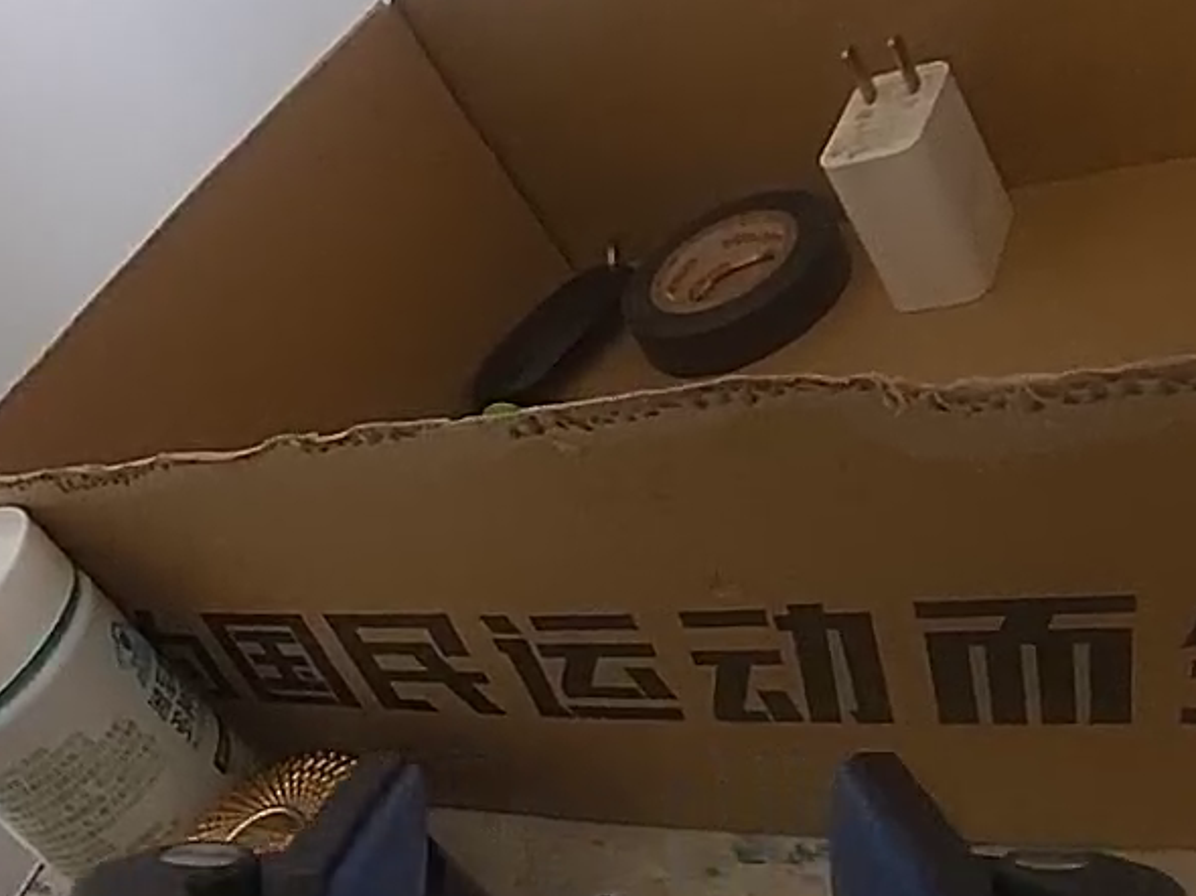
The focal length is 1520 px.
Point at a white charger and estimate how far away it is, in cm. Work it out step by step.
Pixel: (907, 157)
Edges: (856, 53), (968, 300)
Apparent size = √((968 − 856)² + (300 − 53)²) = 271 px
Actual size ≈ 6.7 cm
Distance from the camera = focal length × actual size / apparent size = 1520 × 6.7 / 271 = 37.6 cm
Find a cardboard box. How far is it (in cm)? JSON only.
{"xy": [1166, 542], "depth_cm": 16.9}
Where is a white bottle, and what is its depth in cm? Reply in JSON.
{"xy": [29, 688], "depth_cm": 26.8}
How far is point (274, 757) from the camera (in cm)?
33.2
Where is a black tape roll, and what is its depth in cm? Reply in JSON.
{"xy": [738, 284], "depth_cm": 40.7}
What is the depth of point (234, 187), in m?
0.380
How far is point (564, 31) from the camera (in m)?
0.417
